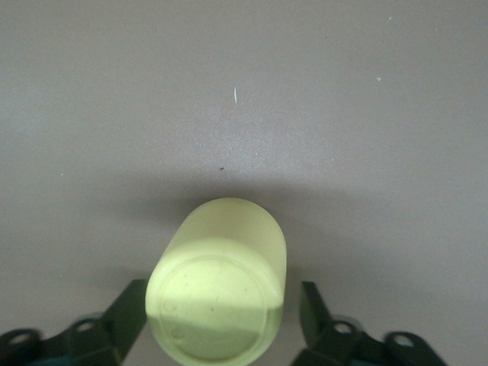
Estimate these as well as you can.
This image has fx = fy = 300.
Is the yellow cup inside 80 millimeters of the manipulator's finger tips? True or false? true
